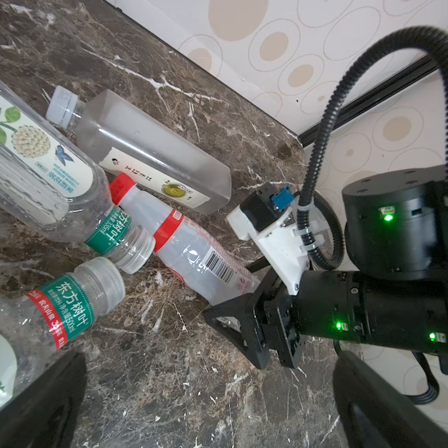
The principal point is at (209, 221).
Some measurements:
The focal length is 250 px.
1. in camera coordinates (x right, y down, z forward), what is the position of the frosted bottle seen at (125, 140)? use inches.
[-3.0, -2.8, 9.1]
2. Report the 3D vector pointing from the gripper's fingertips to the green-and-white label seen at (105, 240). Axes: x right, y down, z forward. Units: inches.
[-3.3, -1.5, 4.4]
